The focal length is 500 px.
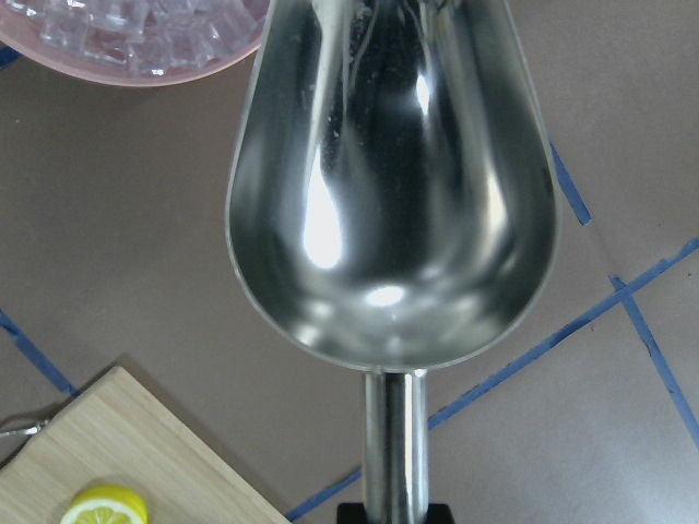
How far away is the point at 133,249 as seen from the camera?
355 mm

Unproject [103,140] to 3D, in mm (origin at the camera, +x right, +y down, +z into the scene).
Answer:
(-165, -80, 336)

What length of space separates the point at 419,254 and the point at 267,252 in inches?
1.28

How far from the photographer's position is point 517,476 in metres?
0.45

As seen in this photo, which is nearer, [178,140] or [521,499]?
[178,140]

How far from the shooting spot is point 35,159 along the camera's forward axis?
1.090 ft

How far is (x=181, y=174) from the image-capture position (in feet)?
1.14

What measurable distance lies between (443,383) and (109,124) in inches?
12.39

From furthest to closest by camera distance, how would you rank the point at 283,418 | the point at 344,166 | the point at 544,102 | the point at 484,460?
the point at 484,460 → the point at 283,418 → the point at 544,102 → the point at 344,166

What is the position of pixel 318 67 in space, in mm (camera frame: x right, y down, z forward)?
(-6, -38, 99)

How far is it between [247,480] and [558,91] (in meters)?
0.39

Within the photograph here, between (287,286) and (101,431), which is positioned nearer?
(287,286)

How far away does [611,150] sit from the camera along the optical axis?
0.39m

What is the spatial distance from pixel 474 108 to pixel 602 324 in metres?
0.38

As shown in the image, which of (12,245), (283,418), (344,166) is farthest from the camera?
(283,418)

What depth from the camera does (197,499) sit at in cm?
38.7

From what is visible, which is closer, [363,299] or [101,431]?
[363,299]

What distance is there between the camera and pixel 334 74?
0.320 ft

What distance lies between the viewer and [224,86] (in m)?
0.34

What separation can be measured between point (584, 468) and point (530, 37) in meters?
0.37

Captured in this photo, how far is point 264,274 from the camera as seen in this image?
0.360 ft

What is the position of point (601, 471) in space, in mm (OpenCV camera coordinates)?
(228, 192, 458)

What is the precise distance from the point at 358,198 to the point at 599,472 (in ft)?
1.54
